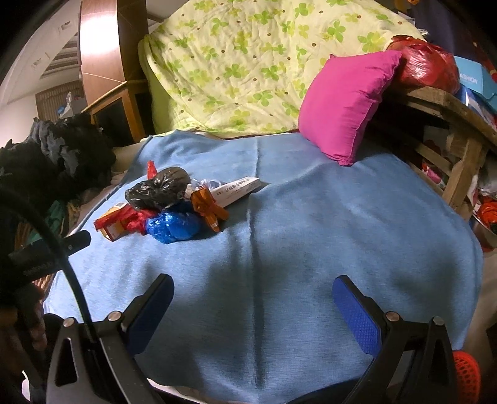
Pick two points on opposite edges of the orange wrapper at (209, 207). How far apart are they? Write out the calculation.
Actual size: about 3.2 cm
Edges: (200, 216), (216, 203)
Size in the image = sqrt((216 - 200)^2 + (216 - 203)^2) = 21 px
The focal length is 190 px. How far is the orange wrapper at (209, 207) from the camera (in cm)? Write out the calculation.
Distance from the camera = focal length * actual size / size in the image = 190 * 3.2 / 21 = 29.0 cm
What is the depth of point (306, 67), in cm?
64.9
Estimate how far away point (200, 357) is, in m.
0.152
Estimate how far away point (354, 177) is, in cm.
38.2
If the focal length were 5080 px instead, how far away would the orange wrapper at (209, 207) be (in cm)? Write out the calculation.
Distance from the camera = focal length * actual size / size in the image = 5080 * 3.2 / 21 = 774.1 cm
